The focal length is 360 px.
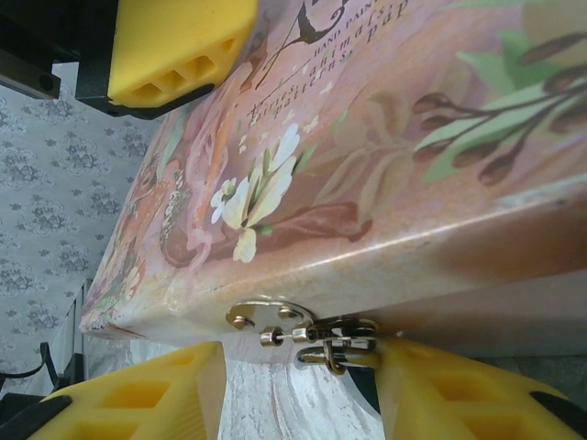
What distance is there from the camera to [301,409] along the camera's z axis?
154 millimetres

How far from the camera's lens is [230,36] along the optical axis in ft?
0.378

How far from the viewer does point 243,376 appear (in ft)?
0.635

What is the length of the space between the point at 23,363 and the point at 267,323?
764mm

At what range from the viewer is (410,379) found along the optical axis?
0.069m

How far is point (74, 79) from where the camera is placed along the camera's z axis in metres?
0.556

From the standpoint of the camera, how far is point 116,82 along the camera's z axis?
0.128 m

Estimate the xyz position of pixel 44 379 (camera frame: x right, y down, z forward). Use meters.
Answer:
(-0.402, 0.256, 0.569)

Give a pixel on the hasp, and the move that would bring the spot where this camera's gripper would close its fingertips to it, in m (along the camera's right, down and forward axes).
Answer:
[261, 316], offset (-0.008, -0.016, -0.019)

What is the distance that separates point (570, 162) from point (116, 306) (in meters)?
0.126

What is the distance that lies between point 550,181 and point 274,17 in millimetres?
113

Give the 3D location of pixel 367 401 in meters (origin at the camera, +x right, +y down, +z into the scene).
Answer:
(0.026, 0.066, 0.130)

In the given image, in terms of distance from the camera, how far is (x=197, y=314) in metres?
0.084

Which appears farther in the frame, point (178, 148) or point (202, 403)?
point (178, 148)

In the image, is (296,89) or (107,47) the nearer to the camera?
(296,89)

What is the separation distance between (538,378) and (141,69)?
0.513 ft

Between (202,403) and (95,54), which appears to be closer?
(202,403)

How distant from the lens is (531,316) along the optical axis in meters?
0.064
